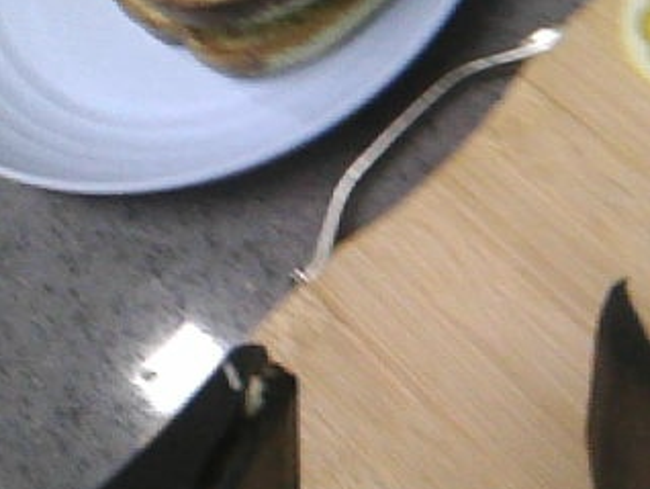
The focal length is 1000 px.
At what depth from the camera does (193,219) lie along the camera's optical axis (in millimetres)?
332

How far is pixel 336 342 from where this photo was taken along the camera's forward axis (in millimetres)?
289

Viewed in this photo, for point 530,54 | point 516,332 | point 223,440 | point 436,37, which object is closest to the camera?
point 223,440

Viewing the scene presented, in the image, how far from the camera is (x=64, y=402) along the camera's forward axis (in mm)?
325

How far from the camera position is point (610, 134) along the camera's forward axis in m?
0.285

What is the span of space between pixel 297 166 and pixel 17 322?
0.101m

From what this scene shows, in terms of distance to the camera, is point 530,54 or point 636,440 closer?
point 636,440

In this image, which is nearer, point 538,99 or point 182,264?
point 538,99

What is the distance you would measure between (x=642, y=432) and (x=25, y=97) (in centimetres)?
30.0

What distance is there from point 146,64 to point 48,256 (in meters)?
0.071

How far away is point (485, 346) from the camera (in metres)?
0.278

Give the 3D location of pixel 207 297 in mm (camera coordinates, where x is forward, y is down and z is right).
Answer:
(322, 16, -36)

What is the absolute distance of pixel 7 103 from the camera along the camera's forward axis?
34.9cm

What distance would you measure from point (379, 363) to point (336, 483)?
3.3 cm

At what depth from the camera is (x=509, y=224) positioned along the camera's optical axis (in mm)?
285

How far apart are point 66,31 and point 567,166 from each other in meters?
0.186

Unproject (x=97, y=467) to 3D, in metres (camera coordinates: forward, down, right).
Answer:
(0.316, 0.065, -0.067)

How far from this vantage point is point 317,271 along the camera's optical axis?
298 mm

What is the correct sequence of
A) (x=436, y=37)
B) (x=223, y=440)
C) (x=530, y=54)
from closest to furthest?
(x=223, y=440)
(x=530, y=54)
(x=436, y=37)

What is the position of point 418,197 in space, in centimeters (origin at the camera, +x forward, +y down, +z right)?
(29.5, -1.4, 2.7)

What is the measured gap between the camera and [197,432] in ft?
0.309

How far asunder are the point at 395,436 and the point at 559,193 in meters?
0.081

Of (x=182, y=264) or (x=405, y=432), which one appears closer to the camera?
(x=405, y=432)
